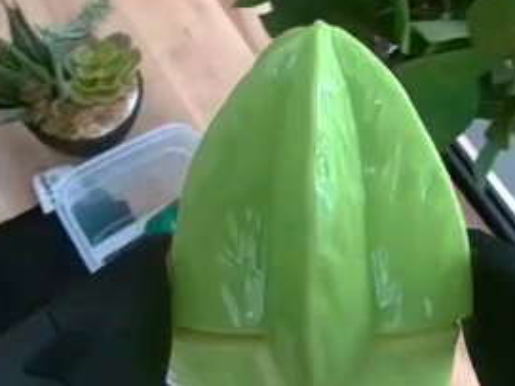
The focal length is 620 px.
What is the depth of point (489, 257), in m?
0.093
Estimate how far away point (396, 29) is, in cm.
19.4
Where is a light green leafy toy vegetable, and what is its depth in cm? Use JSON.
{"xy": [322, 276], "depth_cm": 8.6}
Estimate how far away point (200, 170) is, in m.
0.096
